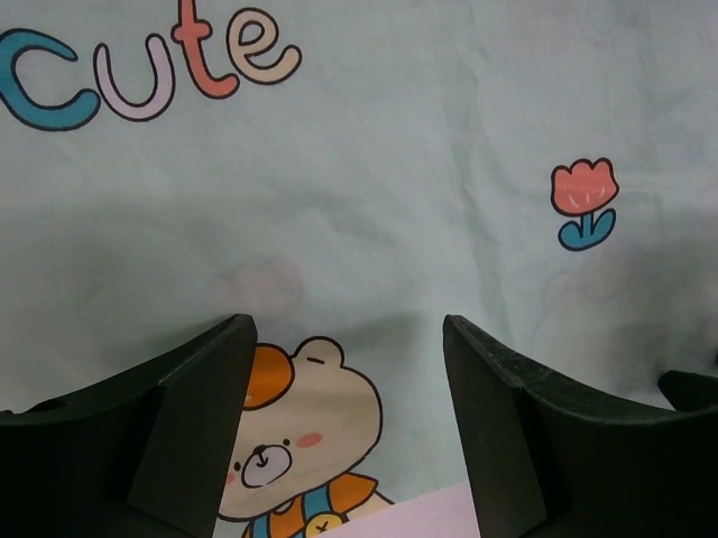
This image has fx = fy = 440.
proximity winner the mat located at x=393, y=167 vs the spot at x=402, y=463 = mat located at x=393, y=167
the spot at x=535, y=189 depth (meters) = 0.163
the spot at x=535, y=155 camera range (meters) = 0.161
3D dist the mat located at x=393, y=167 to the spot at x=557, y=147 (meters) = 0.064
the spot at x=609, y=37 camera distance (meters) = 0.159
